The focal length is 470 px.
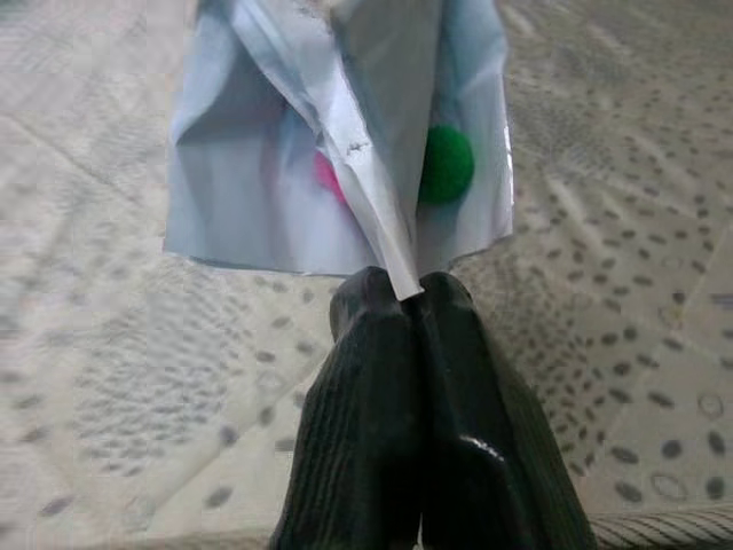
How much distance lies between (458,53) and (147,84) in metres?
0.345

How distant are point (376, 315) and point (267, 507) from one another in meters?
0.115

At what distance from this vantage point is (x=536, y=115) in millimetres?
345

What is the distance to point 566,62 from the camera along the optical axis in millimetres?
416

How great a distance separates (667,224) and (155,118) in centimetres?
34.5

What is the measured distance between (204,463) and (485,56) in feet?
0.522

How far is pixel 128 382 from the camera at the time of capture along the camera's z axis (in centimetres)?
18.9

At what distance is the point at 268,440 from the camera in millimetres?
171

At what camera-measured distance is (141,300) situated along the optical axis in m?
0.218

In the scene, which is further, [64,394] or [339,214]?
[64,394]

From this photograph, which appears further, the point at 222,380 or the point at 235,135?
the point at 222,380

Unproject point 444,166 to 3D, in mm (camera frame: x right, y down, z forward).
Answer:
(20, -27, 120)

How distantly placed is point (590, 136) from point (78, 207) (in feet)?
1.095

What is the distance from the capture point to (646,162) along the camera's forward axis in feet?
0.988

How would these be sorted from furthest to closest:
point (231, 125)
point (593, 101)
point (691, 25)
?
point (691, 25), point (593, 101), point (231, 125)

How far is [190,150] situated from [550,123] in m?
0.302

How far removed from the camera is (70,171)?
0.294 metres

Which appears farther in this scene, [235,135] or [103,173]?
[103,173]

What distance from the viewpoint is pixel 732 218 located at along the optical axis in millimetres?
263

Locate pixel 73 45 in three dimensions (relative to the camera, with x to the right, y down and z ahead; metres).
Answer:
(-0.280, -0.219, 0.445)

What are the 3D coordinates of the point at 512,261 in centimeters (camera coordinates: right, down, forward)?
(7.4, -0.6, 23.6)

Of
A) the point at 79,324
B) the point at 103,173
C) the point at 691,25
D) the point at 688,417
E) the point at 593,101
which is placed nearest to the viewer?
the point at 688,417

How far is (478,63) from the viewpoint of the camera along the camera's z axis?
12.2cm
